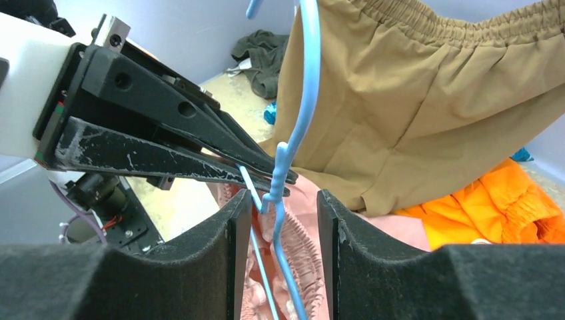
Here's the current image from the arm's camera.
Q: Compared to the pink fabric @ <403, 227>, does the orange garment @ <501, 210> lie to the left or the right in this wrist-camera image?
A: Right.
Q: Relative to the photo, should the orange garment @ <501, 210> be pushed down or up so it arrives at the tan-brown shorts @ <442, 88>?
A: Up.
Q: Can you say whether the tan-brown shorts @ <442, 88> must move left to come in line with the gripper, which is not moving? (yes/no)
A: Yes.
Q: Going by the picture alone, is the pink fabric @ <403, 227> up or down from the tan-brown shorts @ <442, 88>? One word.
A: Down.
